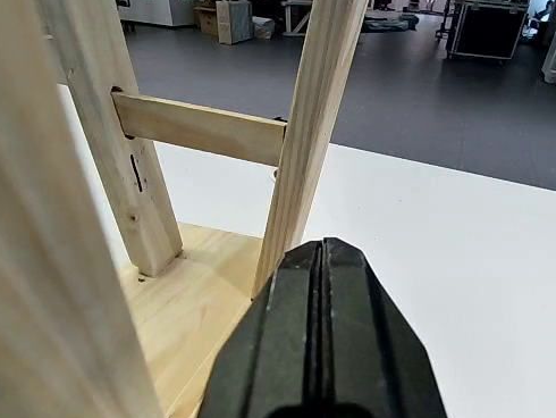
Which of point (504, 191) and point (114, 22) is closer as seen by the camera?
point (114, 22)

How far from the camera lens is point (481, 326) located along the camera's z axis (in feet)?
0.817

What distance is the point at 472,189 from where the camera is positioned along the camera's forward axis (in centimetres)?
42.4

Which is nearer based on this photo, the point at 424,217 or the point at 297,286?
the point at 297,286

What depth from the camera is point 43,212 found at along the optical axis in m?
0.073

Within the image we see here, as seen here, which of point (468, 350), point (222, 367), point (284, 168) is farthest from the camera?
point (468, 350)

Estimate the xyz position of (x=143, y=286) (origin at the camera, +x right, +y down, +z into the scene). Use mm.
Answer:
(-104, 61, 279)

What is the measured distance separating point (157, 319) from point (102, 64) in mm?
165

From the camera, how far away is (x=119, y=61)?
215 millimetres

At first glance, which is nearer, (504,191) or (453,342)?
(453,342)

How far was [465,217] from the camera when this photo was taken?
372mm

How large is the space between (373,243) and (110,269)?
28.5 cm

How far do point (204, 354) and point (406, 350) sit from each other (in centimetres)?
19.2

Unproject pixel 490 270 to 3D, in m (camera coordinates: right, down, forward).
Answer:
(0.197, 0.057, 0.299)

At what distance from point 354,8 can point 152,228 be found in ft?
0.674

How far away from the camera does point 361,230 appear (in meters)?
0.357

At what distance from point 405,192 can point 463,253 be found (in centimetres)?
11.9

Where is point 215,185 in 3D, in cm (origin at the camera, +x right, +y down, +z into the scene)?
(-7.7, -2.8, 44.2)

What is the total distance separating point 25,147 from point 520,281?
13.79 inches

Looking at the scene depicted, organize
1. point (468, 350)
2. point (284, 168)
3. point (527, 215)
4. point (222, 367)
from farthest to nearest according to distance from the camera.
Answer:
1. point (527, 215)
2. point (468, 350)
3. point (284, 168)
4. point (222, 367)

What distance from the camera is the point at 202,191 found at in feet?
1.410

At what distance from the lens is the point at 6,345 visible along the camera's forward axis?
70 millimetres

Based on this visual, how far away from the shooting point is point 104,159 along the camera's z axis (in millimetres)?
231
